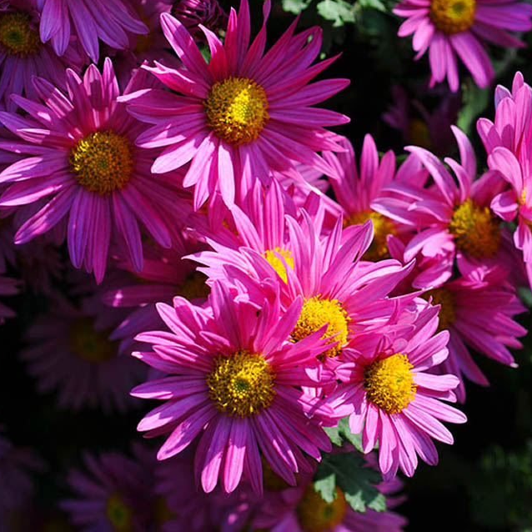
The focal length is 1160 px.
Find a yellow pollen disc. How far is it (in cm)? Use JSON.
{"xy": [241, 384], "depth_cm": 26.9}
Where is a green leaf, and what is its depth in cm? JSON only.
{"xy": [349, 482], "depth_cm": 29.3}
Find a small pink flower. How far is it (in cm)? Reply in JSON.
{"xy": [238, 107], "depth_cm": 28.3}
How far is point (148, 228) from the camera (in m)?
0.279
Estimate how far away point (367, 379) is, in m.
0.272
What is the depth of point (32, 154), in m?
0.280
